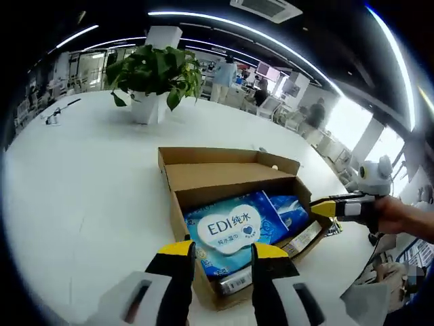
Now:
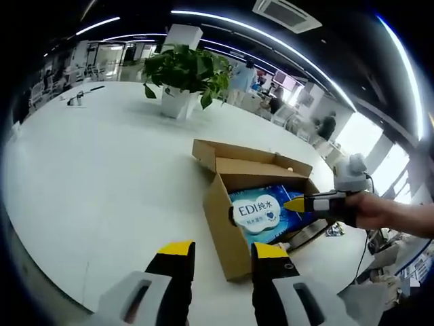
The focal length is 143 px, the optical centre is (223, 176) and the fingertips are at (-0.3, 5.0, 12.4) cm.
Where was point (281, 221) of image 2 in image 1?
[262, 236]
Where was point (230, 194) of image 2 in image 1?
[195, 212]
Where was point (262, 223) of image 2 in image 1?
[238, 242]
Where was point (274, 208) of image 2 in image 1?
[253, 221]
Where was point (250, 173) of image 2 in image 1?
[216, 184]
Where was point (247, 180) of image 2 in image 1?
[215, 192]
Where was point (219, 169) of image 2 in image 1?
[174, 186]
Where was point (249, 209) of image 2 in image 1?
[221, 226]
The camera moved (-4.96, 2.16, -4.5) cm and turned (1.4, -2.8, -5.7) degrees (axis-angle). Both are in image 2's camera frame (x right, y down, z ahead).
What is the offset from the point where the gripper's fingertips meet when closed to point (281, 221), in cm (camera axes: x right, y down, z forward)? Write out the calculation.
Same point in image 1: (262, 236)
Lens distortion: small
Corrected for the turn = (262, 236) rotated by (-1.4, 2.8, 5.7) degrees = (264, 245)
Disparity in y = 245 − 221 = 24 px
Pixels from centre = 245 − 176 = 69 px
Depth = (focal length × move down − pixels from centre × move ahead) / disparity = (143 × 2.16 − 69 × (-4.5)) / 24 = (308.88 − (-310.5)) / 24 = 619.38 / 24 = 25.8 cm
Right of the camera ≈ 11.6 cm
Down from the camera ≈ 9.0 cm
Offset = (right, down, depth) − fingertips = (11.6, 9.0, 25.8) − (-0.3, 5.0, 12.4) = (11.9, 4.0, 13.4) cm
Between the fingers? no
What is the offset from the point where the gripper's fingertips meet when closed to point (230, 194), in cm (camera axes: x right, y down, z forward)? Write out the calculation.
Same point in image 1: (195, 212)
Lens distortion: small
Corrected for the turn = (195, 212) rotated by (-1.4, 2.8, 5.7) degrees = (198, 213)
Disparity in x = 198 − 230 = -32 px
Pixels from centre = 198 − 223 = -25 px
Depth = (focal length × move right − pixels from centre × move ahead) / disparity = (143 × (-4.96) − (-25) × (-4.5)) / (-32) = (-709.28 − 112.5) / (-32) = -821.78 / (-32) = 25.7 cm
Right of the camera = (x − centre x) × depth / focal length = (230 − 223) × 25.7 / 143 = 1.3 cm
Down from the camera = (y − centre y) × depth / focal length = (194 − 176) × 25.7 / 143 = 3.2 cm
Offset = (right, down, depth) − fingertips = (1.3, 3.2, 25.7) − (-0.3, 5.0, 12.4) = (1.6, -1.8, 13.3) cm
Between the fingers? no
